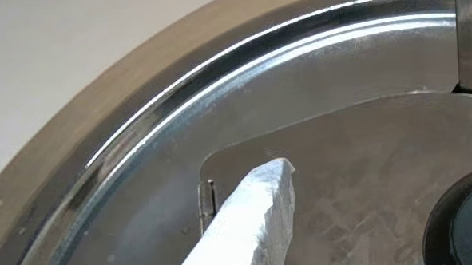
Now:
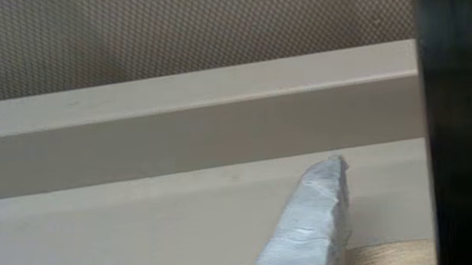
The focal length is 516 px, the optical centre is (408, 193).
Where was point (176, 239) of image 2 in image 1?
out of view
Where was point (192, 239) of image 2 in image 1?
out of view
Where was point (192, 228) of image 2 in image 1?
out of view
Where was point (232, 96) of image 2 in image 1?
out of view
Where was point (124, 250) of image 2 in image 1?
out of view
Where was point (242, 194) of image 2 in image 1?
out of view
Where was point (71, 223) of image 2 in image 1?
out of view
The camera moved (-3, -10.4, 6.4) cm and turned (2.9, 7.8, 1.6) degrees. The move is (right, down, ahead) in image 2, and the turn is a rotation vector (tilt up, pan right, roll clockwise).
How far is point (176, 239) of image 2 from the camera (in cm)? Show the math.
In image 1: out of view, so can't triangulate
Depth by eye ≈ 15.4 cm
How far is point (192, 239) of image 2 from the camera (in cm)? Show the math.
In image 1: out of view, so can't triangulate
Depth by eye ≈ 15.4 cm
